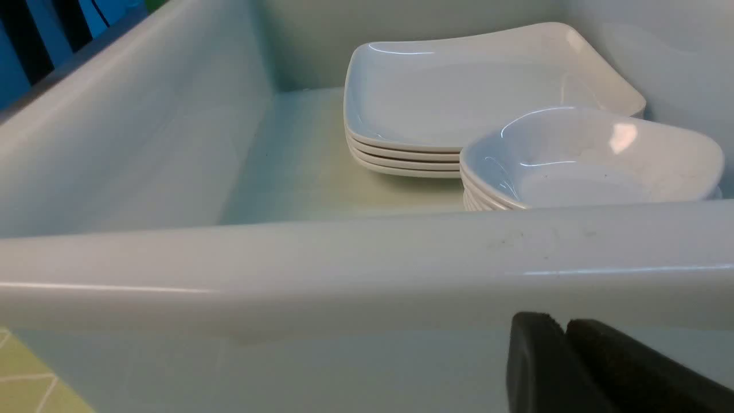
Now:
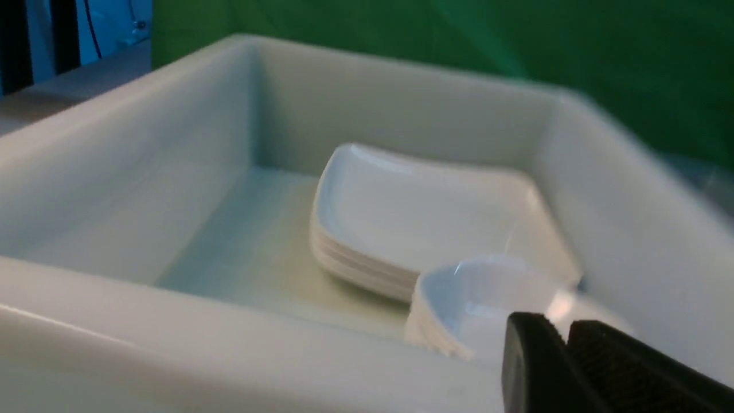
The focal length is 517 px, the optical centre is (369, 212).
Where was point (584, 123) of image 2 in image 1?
out of view
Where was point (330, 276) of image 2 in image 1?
[381, 176]
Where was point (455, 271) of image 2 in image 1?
[500, 134]
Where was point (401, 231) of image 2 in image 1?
[439, 114]
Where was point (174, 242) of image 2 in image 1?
[221, 185]
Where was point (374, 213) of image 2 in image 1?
[407, 104]
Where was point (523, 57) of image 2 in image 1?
out of view
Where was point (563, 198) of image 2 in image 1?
[608, 28]
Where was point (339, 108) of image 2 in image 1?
[345, 6]
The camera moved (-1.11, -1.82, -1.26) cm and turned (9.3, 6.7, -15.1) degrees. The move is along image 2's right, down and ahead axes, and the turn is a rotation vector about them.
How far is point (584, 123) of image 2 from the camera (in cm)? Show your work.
Same point in image 1: out of view, so can't triangulate
Estimated depth ≈ 53.4 cm
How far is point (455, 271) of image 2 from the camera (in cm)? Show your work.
Same point in image 1: (500, 134)
Lens distortion: small
Without the rotation = (500, 134) rotated by (-9.3, -6.7, 15.1) degrees = (442, 246)
Parallax in y = 246 - 271 = -25 px
Pixels from centre = 246 - 212 = 34 px
Depth = (focal length * move down - pixels from centre * move ahead) / parallax = (517 * (-1.82) - 34 * (-1.26)) / (-25) = (-940.94 - (-42.84)) / (-25) = -898.1 / (-25) = 35.9 cm
